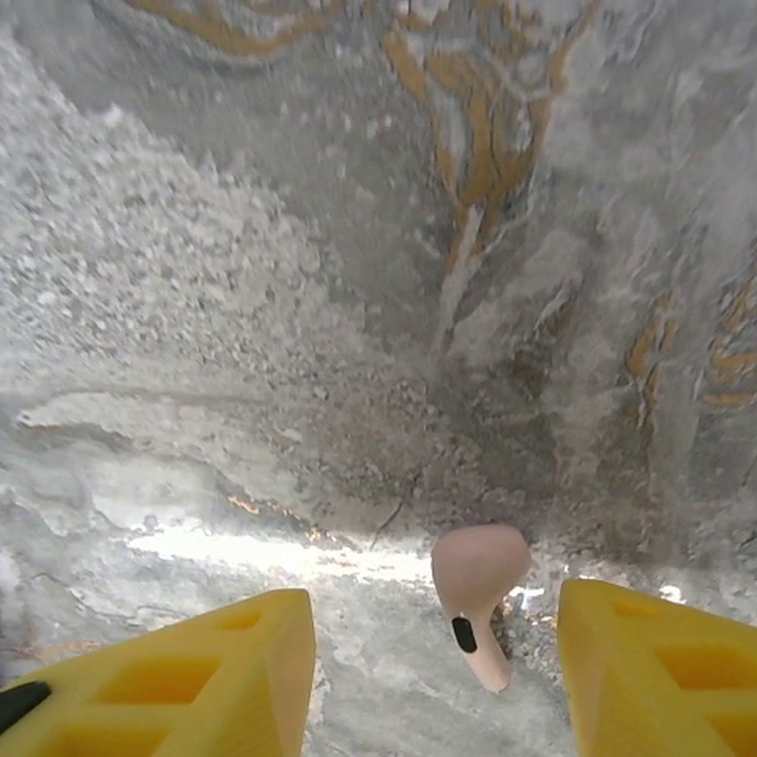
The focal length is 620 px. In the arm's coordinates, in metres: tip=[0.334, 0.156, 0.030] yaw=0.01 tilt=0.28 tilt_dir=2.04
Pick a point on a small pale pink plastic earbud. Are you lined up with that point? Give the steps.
Small pale pink plastic earbud: at (477, 581)
Spot straight below the gripper: (441, 581)
Error right in the picture ≈ 0.006 m
Error up in the picture ≈ 0.000 m
Picture right, in the arm's axes = (cos(yaw), sin(yaw)) = (cos(0.01), sin(0.01)) = (1.000, 0.010)
Picture up, in the arm's axes = (-sin(yaw), cos(yaw)) = (-0.010, 1.000)
Move = error right × picture right + error up × picture up = 0.006 × (1.000, 0.010) + 0.000 × (-0.010, 1.000) = (0.006, 0.000) m
Goal = tip + move = (0.334, 0.156) + (0.006, 0.000) = (0.340, 0.156) m
Length of the move = √(0.006² + 0.000²) = 0.006 m
Lined up (within 0.02 m)? 0.006 < 0.02, so yes
